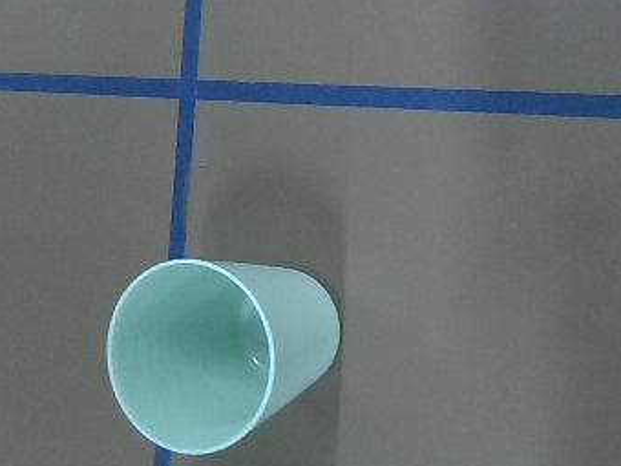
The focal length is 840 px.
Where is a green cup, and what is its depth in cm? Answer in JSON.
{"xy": [216, 342], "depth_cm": 40.0}
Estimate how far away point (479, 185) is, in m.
0.377
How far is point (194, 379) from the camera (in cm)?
37.8
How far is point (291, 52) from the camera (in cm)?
40.5
